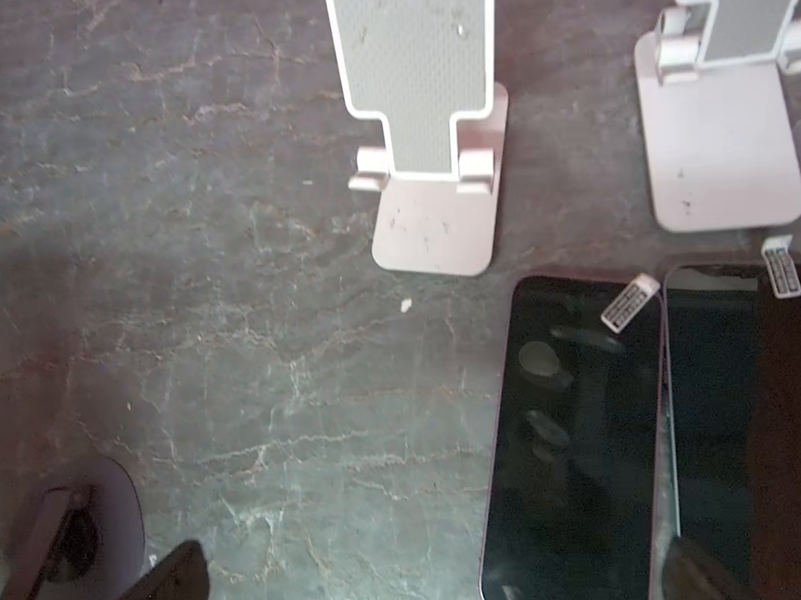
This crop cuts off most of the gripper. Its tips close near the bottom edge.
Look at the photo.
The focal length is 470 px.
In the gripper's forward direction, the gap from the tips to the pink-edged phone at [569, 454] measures 3.9 in.
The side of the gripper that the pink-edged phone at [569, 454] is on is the right.
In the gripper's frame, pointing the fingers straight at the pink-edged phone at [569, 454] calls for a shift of 2.5 in right and 2.4 in down.
